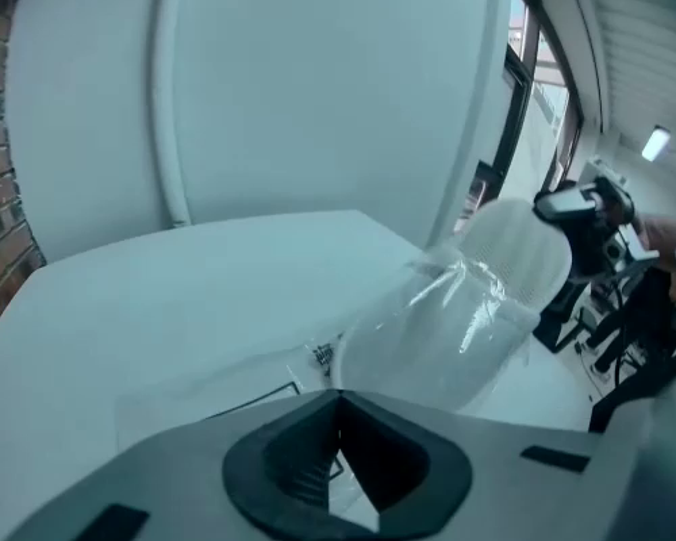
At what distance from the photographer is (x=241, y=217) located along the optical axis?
0.480m

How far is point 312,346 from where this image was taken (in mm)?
169

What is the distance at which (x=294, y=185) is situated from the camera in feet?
1.664

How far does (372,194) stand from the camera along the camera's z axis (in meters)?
0.631

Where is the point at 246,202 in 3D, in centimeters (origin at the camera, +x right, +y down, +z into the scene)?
(-22.0, -17.1, 47.1)

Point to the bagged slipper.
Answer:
(483, 307)

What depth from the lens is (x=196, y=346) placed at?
0.490 feet

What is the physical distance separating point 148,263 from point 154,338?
0.171m

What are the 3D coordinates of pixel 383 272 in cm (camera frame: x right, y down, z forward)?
(6.5, 0.2, 29.1)

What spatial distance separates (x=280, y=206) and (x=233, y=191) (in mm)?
123

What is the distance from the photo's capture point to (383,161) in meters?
0.585

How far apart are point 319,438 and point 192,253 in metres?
0.314

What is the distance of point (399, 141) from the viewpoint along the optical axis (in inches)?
22.40

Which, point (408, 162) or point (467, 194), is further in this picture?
point (467, 194)

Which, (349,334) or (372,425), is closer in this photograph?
(372,425)

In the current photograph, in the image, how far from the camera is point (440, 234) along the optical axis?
852 millimetres

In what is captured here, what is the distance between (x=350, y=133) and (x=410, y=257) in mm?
383

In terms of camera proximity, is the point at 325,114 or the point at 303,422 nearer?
the point at 303,422
